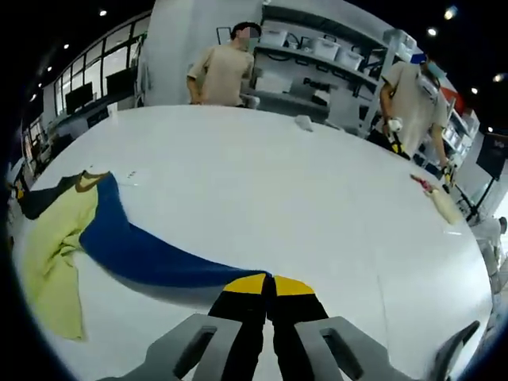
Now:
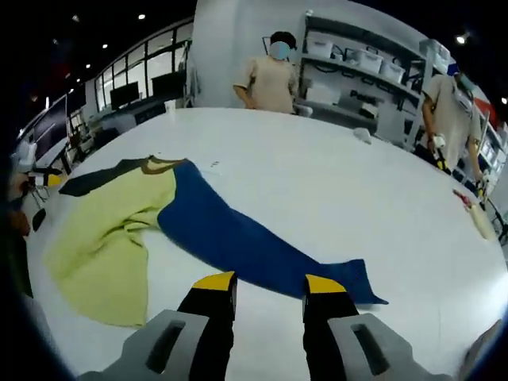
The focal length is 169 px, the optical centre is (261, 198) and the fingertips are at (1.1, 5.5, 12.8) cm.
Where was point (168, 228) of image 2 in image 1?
[87, 250]
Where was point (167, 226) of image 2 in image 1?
[86, 248]
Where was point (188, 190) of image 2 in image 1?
[105, 208]
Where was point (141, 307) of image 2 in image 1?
[78, 323]
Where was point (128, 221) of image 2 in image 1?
[62, 244]
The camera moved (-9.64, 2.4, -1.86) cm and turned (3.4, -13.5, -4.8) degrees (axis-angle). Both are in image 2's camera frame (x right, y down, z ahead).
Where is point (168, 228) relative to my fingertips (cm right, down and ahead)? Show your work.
In image 1: (87, 250)
Lens distortion: too large to triangulate
Depth ≈ 20.9 cm
Right of the camera ≈ -13.1 cm
Down from the camera ≈ 4.3 cm
From the fingertips = (right, down, depth) − fingertips = (-13.1, 4.3, 20.9) − (1.1, 5.5, 12.8) = (-14.2, -1.2, 8.1) cm
Would the fingertips close on that exact spot? no
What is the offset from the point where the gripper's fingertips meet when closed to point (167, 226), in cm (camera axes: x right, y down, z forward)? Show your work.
In image 1: (86, 248)
Lens distortion: too large to triangulate
Depth ≈ 21.0 cm
Right of the camera ≈ -13.3 cm
Down from the camera ≈ 4.0 cm
From the fingertips = (right, down, depth) − fingertips = (-13.3, 4.0, 21.0) − (1.1, 5.5, 12.8) = (-14.4, -1.5, 8.2) cm
Would the fingertips close on that exact spot? no
